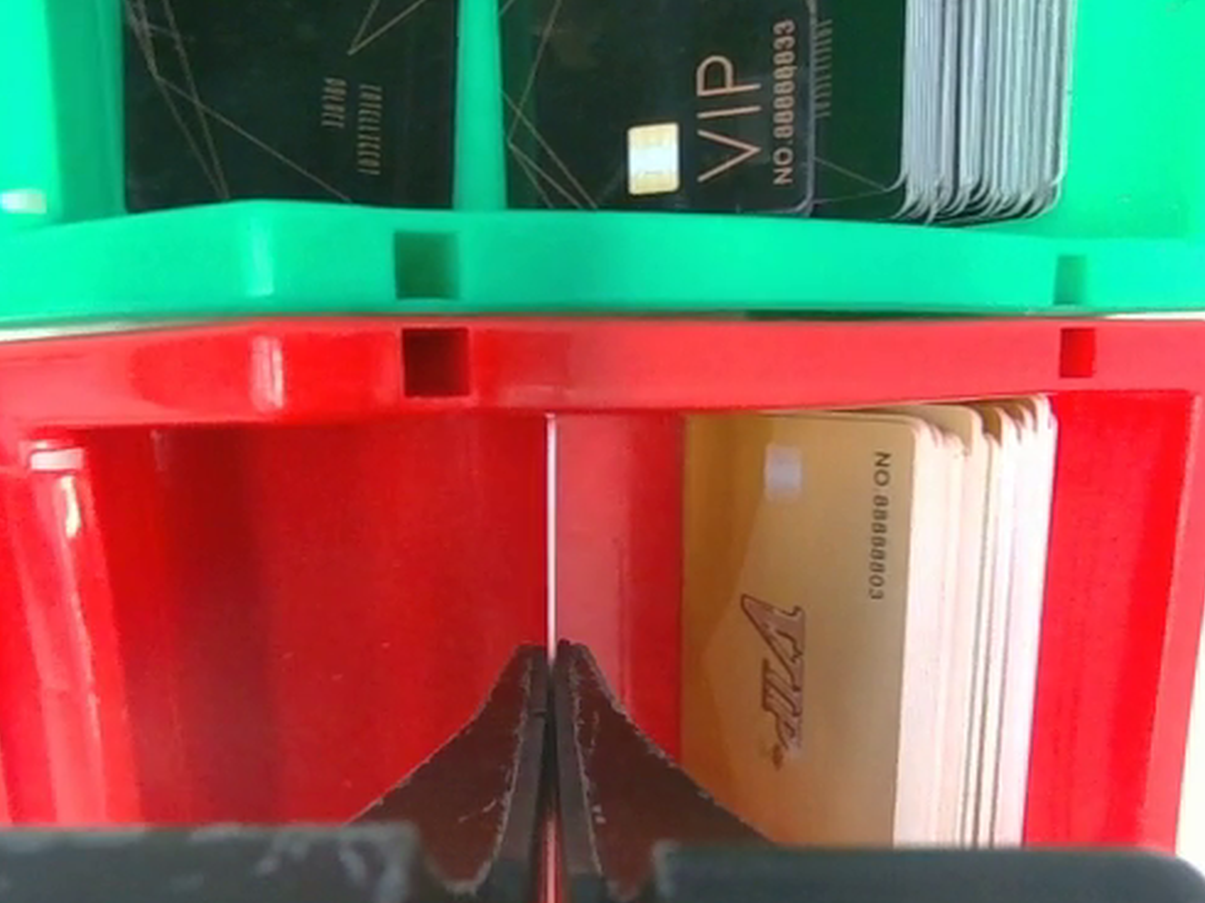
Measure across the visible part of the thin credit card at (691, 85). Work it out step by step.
Real size: about 5.2 cm
Edge pixels: (504, 85), (813, 85)
Size in pixels = 813 - 504 = 309 px
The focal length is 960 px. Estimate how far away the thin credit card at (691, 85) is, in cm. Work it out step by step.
Depth = focal length * real size / size in pixels = 960 * 5.2 / 309 = 16.2 cm
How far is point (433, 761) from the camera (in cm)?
9.8
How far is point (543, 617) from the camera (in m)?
0.187
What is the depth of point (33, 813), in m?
0.128
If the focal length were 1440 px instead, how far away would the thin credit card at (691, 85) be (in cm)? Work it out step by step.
Depth = focal length * real size / size in pixels = 1440 * 5.2 / 309 = 24.2 cm
